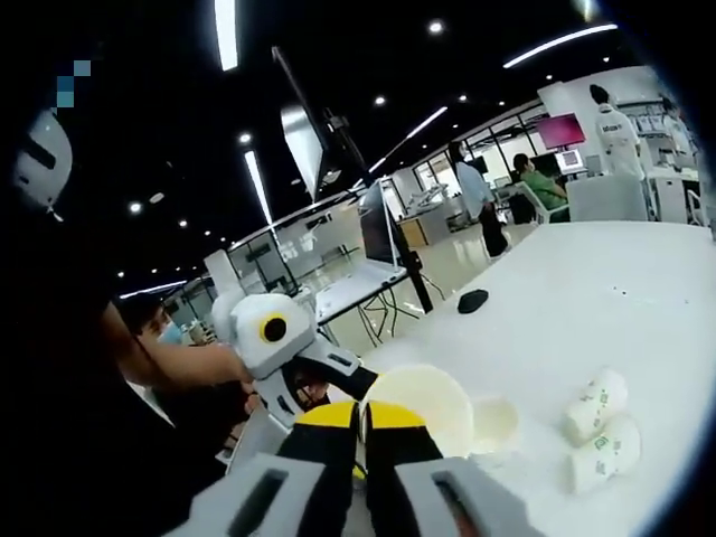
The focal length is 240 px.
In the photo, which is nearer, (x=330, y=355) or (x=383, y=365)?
(x=330, y=355)

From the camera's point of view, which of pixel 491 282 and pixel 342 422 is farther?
pixel 491 282

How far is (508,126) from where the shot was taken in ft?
12.17

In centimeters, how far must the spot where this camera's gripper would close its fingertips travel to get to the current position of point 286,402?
10.6

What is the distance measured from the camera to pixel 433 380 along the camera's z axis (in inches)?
4.98

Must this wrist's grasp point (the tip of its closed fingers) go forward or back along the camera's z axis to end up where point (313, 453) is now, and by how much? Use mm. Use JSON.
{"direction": "back", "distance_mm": 67}

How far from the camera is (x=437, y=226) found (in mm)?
4874

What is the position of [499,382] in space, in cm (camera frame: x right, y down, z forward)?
(23.3, 15.4, 32.2)

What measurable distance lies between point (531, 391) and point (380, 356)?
1.244 ft

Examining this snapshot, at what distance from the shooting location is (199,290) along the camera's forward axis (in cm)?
529.0

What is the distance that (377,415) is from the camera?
9.0 cm

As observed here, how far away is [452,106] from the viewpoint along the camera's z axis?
10.243 feet

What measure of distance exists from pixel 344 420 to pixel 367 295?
1.687ft

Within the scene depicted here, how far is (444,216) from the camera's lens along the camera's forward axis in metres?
4.90

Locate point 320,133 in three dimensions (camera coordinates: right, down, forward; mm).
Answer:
(-78, -312, 392)

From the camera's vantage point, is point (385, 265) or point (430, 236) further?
point (430, 236)

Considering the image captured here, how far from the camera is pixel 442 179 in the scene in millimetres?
5026

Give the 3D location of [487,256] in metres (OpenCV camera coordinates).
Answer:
(1.771, -0.458, 2.916)

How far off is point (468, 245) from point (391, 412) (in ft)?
14.02

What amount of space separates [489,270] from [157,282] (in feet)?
21.75

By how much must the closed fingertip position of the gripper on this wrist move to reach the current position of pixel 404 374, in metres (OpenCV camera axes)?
(0.015, -0.006, 0.002)

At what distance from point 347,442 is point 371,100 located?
3974 mm

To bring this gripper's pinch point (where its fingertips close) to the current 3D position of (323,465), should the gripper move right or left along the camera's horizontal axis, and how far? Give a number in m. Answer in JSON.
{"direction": "left", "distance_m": 0.022}

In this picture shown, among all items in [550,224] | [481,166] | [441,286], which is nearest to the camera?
[550,224]

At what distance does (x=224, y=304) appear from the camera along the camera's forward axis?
7.68 inches

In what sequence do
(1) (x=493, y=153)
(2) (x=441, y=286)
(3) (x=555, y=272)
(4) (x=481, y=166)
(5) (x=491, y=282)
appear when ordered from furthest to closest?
(1) (x=493, y=153)
(4) (x=481, y=166)
(2) (x=441, y=286)
(5) (x=491, y=282)
(3) (x=555, y=272)

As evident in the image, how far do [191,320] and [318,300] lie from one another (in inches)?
238.58
